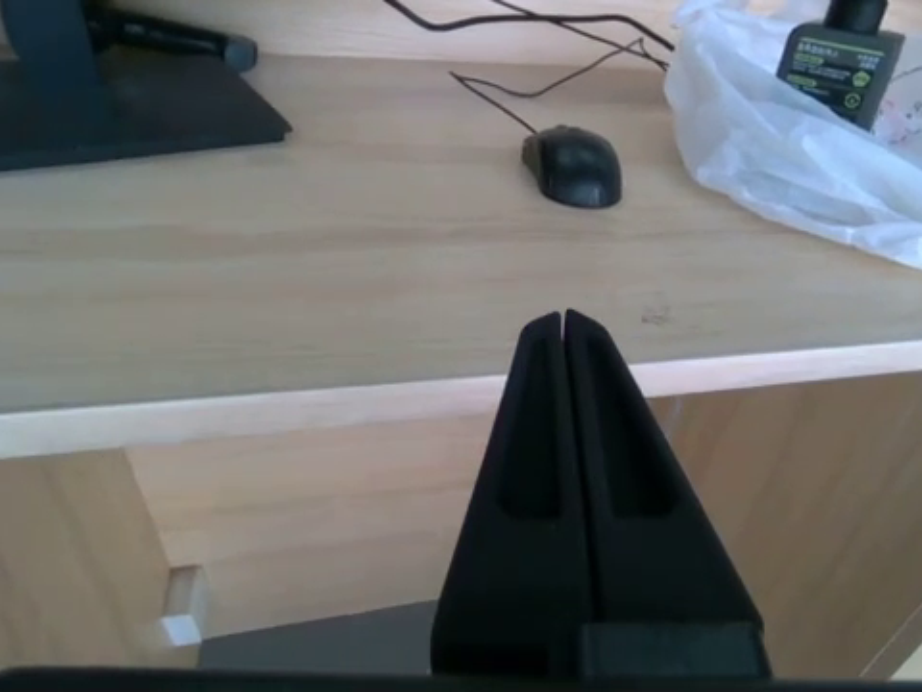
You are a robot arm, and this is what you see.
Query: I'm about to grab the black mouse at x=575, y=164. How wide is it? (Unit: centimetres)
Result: 5.8 centimetres.
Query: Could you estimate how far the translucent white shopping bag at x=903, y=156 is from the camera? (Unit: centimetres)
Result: 34.1 centimetres.
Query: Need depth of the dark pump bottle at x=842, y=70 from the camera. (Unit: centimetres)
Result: 39.6 centimetres.
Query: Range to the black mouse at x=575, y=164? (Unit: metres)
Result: 0.376 metres.
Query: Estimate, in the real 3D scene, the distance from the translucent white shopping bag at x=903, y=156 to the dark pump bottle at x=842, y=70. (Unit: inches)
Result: 3.6 inches.
